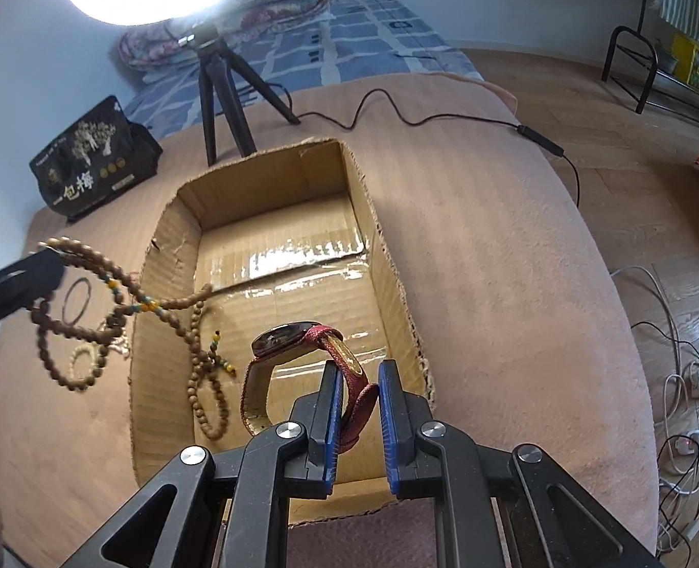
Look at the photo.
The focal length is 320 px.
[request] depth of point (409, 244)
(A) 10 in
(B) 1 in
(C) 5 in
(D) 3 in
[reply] A
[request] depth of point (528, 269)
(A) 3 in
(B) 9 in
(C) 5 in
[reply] B
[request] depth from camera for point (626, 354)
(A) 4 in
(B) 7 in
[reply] B
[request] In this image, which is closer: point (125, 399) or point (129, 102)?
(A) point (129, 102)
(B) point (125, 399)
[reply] B
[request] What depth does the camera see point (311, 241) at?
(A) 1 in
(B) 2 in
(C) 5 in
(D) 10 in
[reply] D
